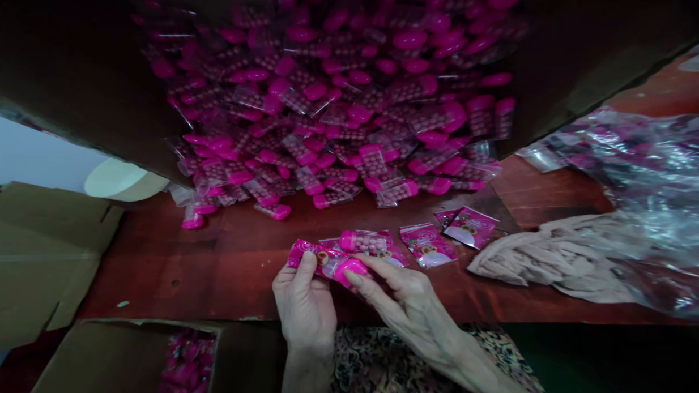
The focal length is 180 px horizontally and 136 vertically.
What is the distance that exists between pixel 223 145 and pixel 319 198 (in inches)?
7.66

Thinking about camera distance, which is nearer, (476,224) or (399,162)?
(476,224)

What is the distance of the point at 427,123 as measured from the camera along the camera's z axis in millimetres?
284

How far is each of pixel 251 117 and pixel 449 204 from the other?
1.241ft

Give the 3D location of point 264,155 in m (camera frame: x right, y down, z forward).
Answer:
(-0.136, -0.089, 0.269)

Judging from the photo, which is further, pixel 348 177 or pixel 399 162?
pixel 399 162

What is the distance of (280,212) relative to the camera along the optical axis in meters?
0.310

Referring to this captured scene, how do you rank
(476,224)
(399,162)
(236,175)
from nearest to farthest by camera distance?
1. (236,175)
2. (476,224)
3. (399,162)

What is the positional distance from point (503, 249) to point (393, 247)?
0.143 meters

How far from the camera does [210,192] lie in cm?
28.3

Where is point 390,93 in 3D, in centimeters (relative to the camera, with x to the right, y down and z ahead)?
(6.1, -21.1, 29.0)

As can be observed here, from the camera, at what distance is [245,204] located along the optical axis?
0.332 m

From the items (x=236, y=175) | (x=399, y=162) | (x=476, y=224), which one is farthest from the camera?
(x=399, y=162)

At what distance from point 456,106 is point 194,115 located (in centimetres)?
40.1

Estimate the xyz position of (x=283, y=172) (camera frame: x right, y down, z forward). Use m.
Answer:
(-0.119, -0.058, 0.306)

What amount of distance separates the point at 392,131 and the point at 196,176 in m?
0.361

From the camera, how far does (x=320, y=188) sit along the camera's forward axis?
322mm

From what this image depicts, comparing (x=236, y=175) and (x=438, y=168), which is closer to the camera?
(x=236, y=175)

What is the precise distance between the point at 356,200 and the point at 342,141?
160 millimetres

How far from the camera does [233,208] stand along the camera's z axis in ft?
1.077

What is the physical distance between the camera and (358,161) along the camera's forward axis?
1.044 ft

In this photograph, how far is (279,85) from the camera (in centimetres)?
25.2

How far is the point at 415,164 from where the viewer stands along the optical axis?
337 millimetres
